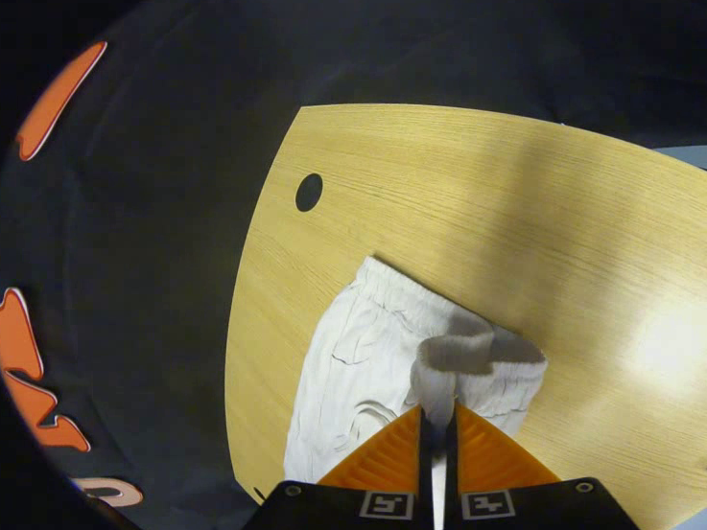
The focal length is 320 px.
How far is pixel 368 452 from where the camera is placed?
0.093 metres

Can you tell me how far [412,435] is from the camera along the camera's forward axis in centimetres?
10.3

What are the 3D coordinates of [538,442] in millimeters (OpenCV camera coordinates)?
(135, 161, 170)

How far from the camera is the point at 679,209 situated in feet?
0.389

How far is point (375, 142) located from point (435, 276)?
187 mm

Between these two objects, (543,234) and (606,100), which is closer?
(543,234)

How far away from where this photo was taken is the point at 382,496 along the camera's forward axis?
0.198 feet

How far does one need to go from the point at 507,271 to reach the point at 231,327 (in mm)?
467

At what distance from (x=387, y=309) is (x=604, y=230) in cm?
19.7

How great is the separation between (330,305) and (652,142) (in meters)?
0.906

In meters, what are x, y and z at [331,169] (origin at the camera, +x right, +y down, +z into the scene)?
(-0.032, -0.132, 0.362)

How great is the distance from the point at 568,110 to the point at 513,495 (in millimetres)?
730

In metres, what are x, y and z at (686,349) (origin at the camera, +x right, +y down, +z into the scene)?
(0.218, 0.065, 0.105)

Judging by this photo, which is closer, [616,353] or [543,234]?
[616,353]

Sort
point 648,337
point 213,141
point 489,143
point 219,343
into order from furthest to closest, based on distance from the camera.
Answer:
point 219,343, point 213,141, point 489,143, point 648,337

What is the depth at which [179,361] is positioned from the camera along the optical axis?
44.3 cm

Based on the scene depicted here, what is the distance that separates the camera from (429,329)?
24.1 centimetres

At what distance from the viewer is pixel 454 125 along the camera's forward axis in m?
0.257

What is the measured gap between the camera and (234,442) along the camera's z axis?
0.557 meters

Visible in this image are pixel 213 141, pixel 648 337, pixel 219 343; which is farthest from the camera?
pixel 219 343

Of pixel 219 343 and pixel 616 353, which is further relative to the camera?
pixel 219 343

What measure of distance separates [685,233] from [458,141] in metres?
0.215

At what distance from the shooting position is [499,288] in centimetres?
21.2
